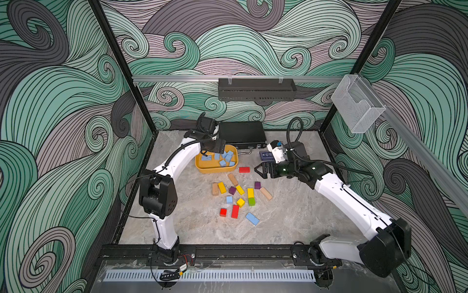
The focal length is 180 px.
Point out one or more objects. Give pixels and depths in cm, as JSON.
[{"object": "yellow block", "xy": [239, 189], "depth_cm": 94.2}, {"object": "red cube", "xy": [223, 212], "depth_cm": 86.7}, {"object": "green cube", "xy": [252, 202], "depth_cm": 90.8}, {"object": "purple cube", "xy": [232, 190], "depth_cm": 93.1}, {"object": "black ribbed case", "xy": [231, 132], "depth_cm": 118.1}, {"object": "yellow cube", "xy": [240, 202], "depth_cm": 88.4}]
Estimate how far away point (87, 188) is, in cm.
70.7
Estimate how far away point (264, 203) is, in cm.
90.5
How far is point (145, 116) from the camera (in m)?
1.159
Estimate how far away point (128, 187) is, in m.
0.983
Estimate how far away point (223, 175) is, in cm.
100.8
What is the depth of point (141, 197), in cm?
50.6
